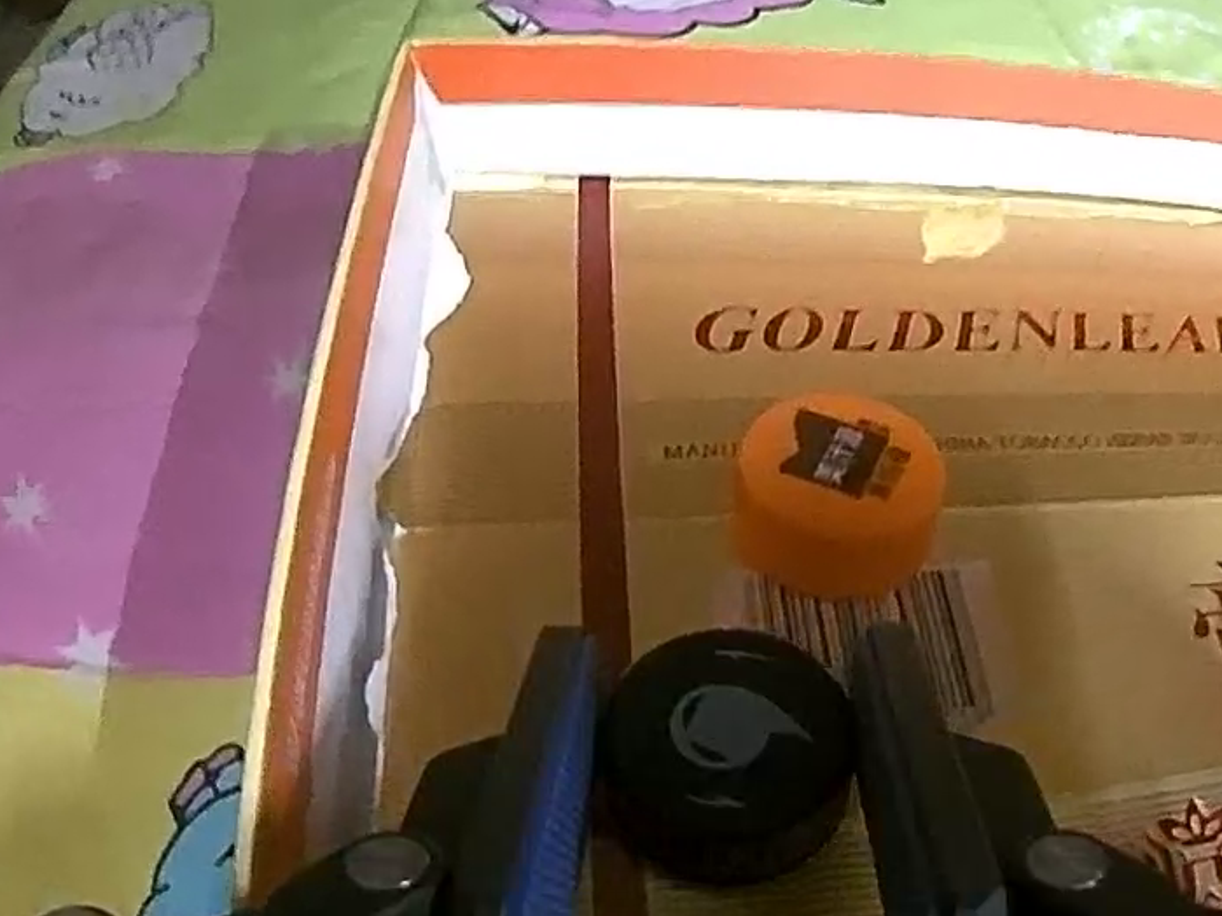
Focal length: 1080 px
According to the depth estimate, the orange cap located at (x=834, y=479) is 15 cm from the camera.
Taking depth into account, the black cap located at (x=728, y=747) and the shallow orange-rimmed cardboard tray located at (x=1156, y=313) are 14 cm apart.
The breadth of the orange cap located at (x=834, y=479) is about 3 cm.
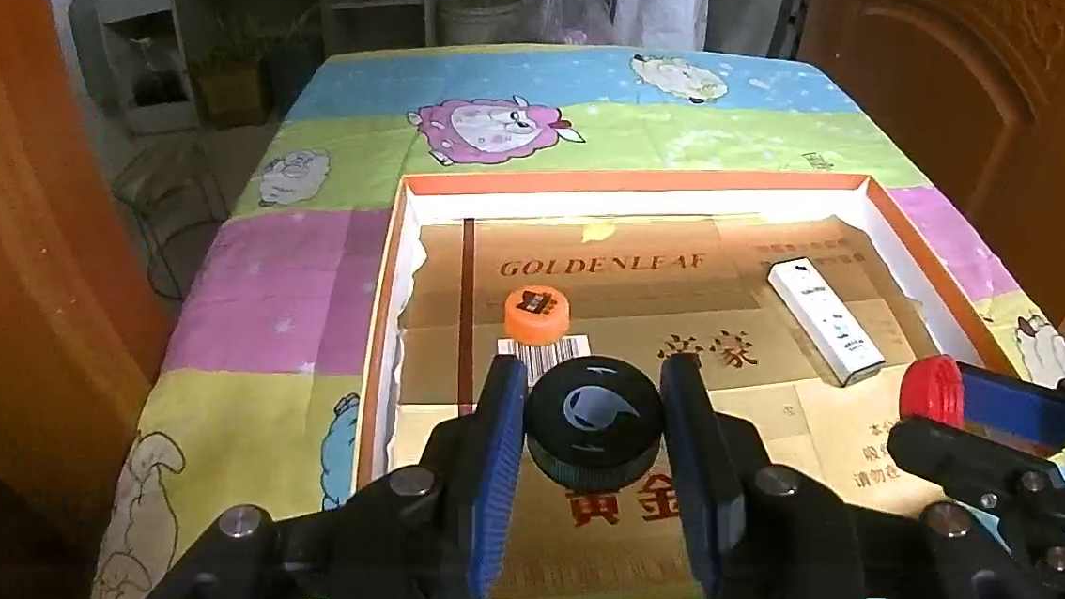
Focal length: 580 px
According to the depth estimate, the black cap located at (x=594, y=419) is 12 cm from the camera.
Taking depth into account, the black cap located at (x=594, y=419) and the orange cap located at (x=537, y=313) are 14 cm apart.
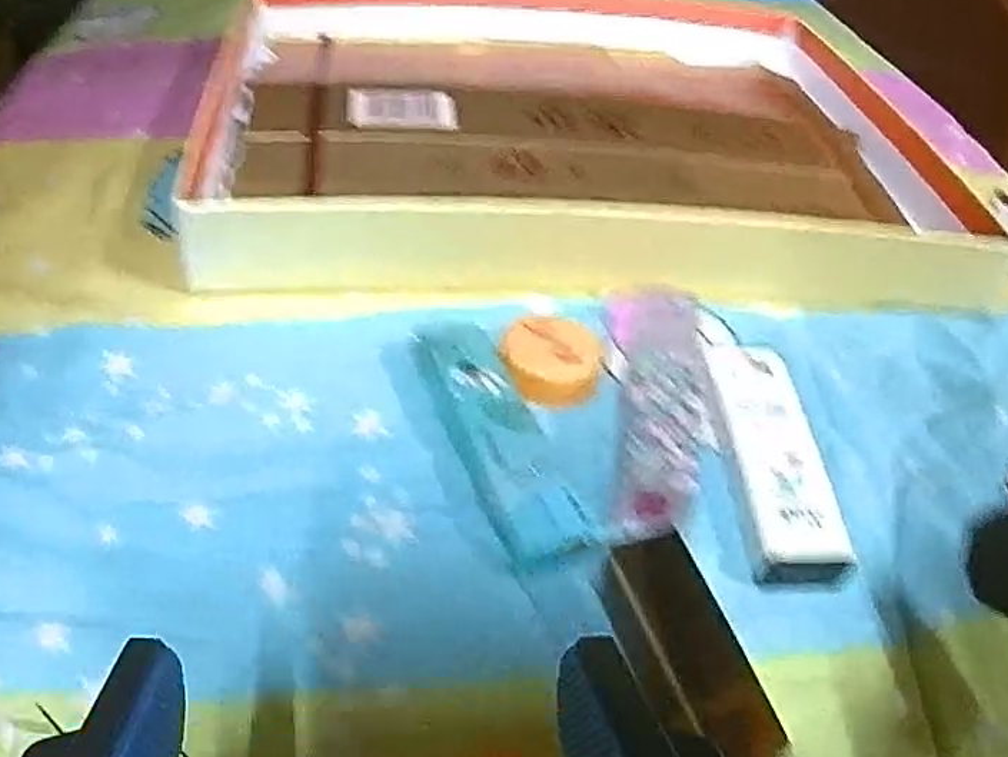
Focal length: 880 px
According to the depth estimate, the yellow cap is 24 cm from the camera.
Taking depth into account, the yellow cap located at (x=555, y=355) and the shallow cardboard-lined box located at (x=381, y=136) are 14 cm apart.
